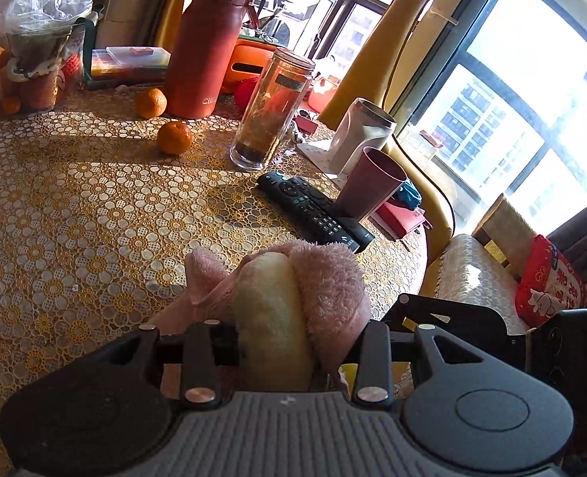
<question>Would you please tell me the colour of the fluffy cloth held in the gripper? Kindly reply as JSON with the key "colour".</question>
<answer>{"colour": "pink"}</answer>
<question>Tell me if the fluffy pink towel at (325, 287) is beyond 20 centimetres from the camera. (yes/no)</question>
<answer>No</answer>
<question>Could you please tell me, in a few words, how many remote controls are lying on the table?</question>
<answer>Two remote controls</answer>
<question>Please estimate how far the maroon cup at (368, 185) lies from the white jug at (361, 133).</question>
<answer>Best guess: 12 centimetres.</answer>
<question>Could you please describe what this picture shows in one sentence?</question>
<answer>A black gripper holds a bunched-up fluffy cloth over a table with a gold patterned cover, where a flask, a tall glass, cups, small orange fruits and remote controls sit near a bright window.</answer>
